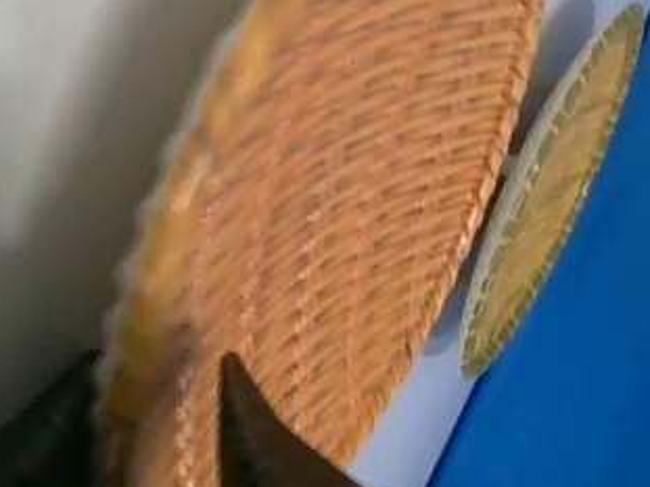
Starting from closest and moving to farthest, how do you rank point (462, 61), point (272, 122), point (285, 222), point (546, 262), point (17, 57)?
point (17, 57) → point (272, 122) → point (285, 222) → point (462, 61) → point (546, 262)

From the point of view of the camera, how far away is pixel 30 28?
100 millimetres

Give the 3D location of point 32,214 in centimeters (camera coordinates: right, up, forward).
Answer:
(-4.2, 0.4, 11.4)

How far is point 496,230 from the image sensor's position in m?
0.316

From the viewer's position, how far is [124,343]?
0.362ft

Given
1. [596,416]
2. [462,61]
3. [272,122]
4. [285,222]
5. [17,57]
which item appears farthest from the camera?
[596,416]

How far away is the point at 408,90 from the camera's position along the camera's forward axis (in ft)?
0.662

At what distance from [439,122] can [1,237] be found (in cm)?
14.1

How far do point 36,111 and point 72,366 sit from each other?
0.044 meters

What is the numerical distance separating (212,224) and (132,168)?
0.054ft

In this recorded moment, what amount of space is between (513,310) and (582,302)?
0.121 metres

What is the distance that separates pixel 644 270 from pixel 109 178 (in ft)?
1.541

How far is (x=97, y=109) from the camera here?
118 mm

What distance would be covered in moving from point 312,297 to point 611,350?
382 mm

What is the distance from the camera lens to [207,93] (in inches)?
4.11

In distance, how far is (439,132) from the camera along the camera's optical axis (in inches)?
8.98

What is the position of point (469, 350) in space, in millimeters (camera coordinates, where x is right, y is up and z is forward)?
(60, -46, 364)

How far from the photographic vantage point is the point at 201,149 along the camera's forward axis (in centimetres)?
10.5

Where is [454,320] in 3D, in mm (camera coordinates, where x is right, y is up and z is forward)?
(62, -38, 419)

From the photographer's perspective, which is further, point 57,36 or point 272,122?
point 272,122

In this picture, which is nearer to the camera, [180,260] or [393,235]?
[180,260]

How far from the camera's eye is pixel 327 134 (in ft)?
0.575

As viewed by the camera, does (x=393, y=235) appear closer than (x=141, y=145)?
No
